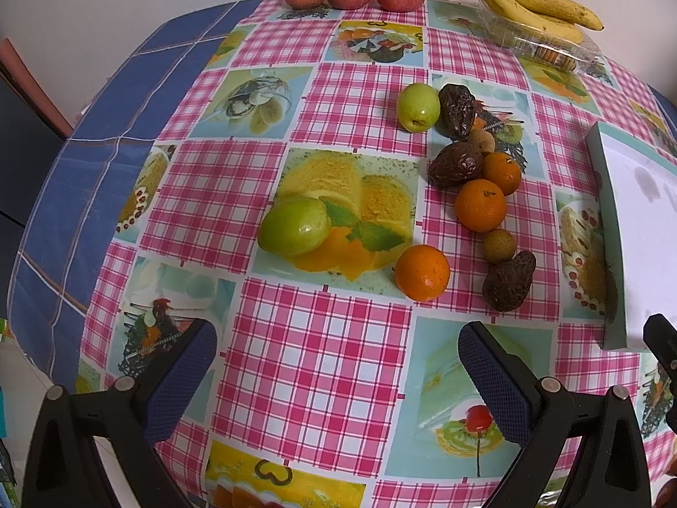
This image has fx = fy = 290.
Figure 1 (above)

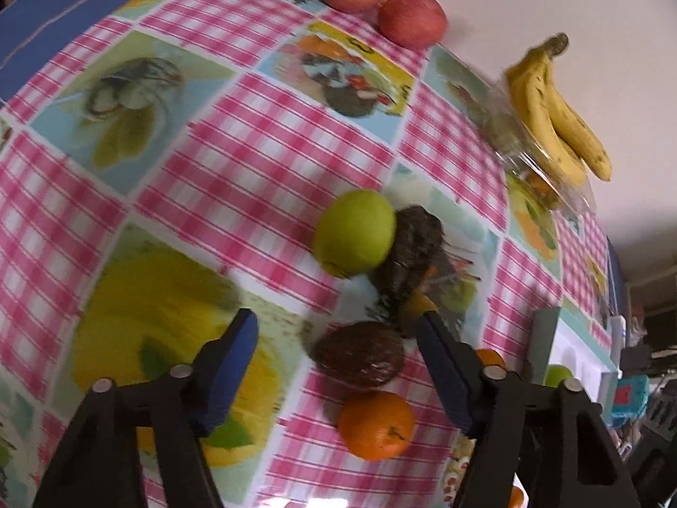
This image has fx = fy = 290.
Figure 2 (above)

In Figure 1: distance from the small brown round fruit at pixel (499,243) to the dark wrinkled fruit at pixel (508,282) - 0.029 metres.
